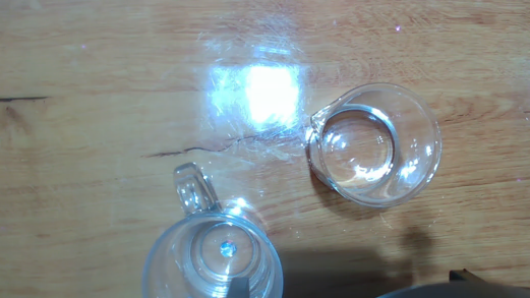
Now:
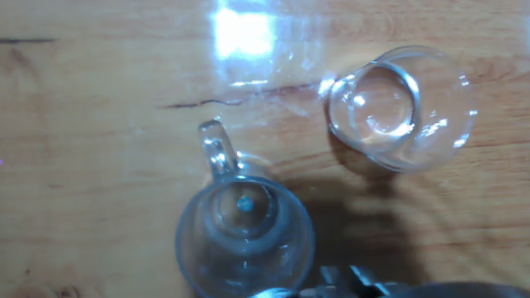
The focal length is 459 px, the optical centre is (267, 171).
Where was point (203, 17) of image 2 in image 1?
[187, 71]
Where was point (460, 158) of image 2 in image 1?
[446, 198]
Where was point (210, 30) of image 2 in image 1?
[193, 82]
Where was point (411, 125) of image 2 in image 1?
[391, 165]
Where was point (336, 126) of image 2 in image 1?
[318, 169]
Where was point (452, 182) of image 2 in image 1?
[440, 223]
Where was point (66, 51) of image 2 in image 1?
[57, 106]
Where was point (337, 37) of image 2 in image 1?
[314, 83]
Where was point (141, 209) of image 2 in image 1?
[126, 257]
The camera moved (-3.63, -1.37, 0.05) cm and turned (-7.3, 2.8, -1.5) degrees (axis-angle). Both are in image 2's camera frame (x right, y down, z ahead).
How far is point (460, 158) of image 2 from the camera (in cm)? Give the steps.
In image 1: (446, 198)
Lens distortion: small
Without the rotation = (446, 198) rotated by (7.3, -2.8, 1.5) degrees = (421, 144)
Disparity in x = 421 - 460 = -39 px
Pixels from centre = 421 - 267 = 154 px
Depth = (focal length × move right - pixels from centre × move ahead) / disparity = (459 × (-3.63) - 154 × 0.05) / (-39) = (-1666.17 - 7.7) / (-39) = -1673.87 / (-39) = 42.9 cm
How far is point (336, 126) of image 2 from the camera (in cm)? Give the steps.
In image 1: (318, 169)
Lens distortion: small
Without the rotation = (318, 169) rotated by (7.3, -2.8, 1.5) degrees = (297, 111)
Disparity in x = 297 - 336 = -39 px
Pixels from centre = 297 - 267 = 30 px
Depth = (focal length × move right - pixels from centre × move ahead) / disparity = (459 × (-3.63) - 30 × 0.05) / (-39) = (-1666.17 - 1.5) / (-39) = -1667.67 / (-39) = 42.8 cm
